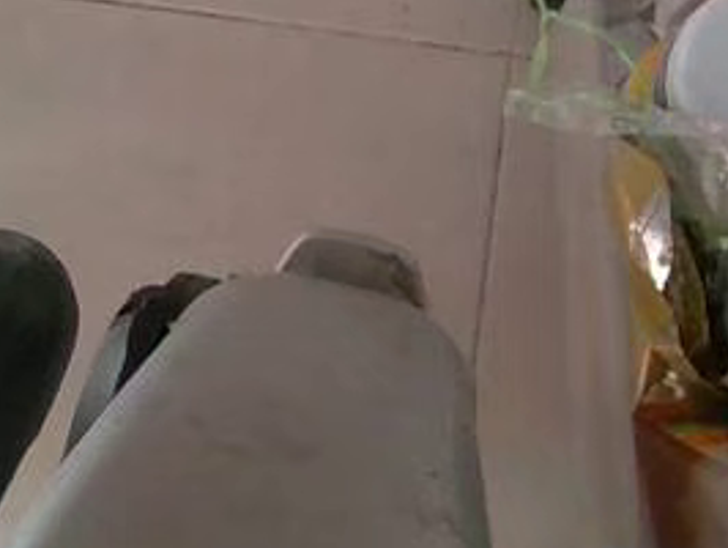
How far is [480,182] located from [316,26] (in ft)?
0.394

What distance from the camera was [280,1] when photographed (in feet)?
1.917

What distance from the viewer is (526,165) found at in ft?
1.913

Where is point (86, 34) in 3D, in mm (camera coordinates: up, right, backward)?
(130, -150, -585)

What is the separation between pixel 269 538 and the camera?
0.121m

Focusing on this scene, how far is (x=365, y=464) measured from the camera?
0.140m

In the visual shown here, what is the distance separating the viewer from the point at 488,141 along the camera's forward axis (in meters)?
0.584

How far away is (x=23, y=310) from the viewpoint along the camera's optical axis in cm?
9.6

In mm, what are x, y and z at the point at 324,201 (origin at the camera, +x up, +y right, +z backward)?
(39, -21, -584)

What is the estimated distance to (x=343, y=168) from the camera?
0.584 m

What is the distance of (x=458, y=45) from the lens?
1.915 ft

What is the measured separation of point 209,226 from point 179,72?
0.275 feet

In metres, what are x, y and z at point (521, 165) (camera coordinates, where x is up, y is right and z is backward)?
(0.058, 0.082, -0.583)

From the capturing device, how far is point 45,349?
0.102 metres
